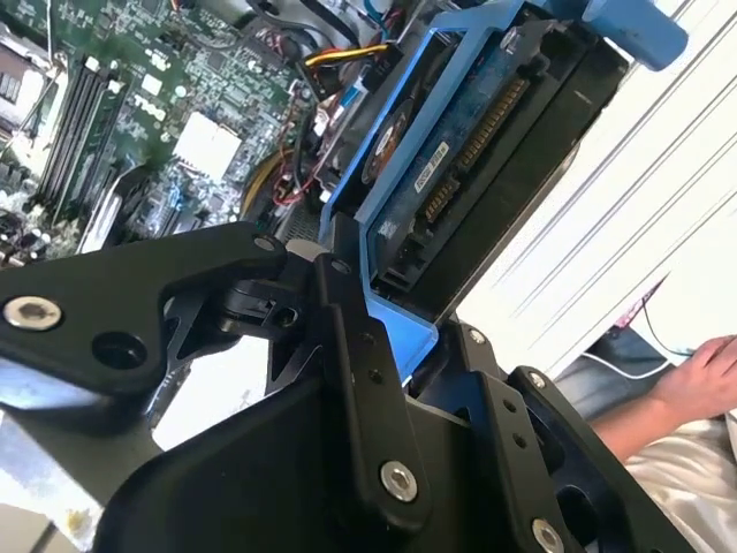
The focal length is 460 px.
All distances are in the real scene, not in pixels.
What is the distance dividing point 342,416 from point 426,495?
0.055 ft

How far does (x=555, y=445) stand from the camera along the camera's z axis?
3.97 inches

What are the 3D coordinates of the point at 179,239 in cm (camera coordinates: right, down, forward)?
(-3.8, -0.8, 9.3)

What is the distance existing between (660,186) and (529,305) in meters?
0.17

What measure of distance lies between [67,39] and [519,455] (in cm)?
43.8

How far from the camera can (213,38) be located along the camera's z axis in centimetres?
35.3

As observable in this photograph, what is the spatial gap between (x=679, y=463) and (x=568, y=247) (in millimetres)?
456

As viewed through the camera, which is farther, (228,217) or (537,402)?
(228,217)

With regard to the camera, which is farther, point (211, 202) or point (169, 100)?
point (211, 202)

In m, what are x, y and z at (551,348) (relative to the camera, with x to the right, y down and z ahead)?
(0.208, 0.082, 0.516)

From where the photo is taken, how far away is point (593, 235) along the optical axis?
45.2 cm

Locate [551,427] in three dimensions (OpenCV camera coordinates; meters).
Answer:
(0.042, 0.035, 0.103)

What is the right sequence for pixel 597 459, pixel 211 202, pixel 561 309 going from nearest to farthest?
pixel 597 459
pixel 211 202
pixel 561 309

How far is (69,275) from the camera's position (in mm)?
72

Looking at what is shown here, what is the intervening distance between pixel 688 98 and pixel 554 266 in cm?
18.5

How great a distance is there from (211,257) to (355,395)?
1.64 inches

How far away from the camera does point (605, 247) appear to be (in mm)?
458

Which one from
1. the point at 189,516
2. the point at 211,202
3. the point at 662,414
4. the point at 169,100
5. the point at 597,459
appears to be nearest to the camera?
the point at 189,516

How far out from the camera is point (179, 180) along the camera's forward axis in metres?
0.41

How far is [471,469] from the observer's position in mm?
82

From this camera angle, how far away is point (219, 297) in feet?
0.33

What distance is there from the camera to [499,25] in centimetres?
12.7

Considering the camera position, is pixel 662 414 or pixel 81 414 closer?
pixel 81 414
